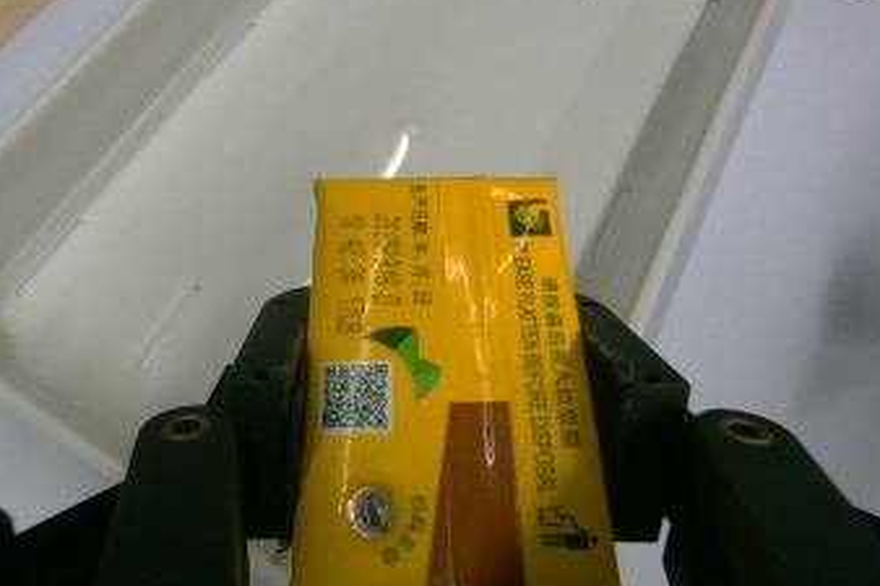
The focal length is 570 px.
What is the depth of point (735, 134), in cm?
22.8
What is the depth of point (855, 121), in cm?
23.0
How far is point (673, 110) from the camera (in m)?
0.22
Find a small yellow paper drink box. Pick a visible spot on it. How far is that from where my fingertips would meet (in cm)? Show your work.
Where the fingertips would meet: pixel (428, 334), depth ≈ 11.4 cm
Small yellow paper drink box: pixel (454, 402), depth ≈ 8.2 cm
Forward = object depth − fingertip depth = 8.2 − 11.4 = -3.2 cm
Right of the fingertips ≈ 0.1 cm
Down from the fingertips ≈ 0.8 cm
Total distance = √(forward² + right² + down²) = √((-3.2)² + 0.1² + 0.8²) = 3.3 cm
